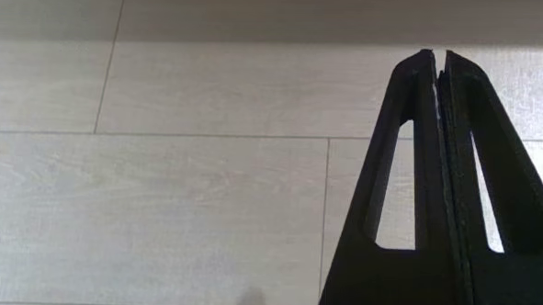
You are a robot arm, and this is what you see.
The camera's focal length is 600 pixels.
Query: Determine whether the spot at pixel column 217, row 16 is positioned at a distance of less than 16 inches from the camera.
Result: No
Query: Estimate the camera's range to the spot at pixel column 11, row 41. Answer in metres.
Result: 0.847 metres
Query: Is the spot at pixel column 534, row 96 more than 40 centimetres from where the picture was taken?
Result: Yes
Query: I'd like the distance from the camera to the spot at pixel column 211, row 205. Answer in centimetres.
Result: 72.7 centimetres
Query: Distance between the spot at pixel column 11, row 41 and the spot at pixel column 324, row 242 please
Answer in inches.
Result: 19.5 inches
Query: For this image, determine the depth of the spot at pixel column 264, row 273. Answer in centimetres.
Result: 69.2 centimetres
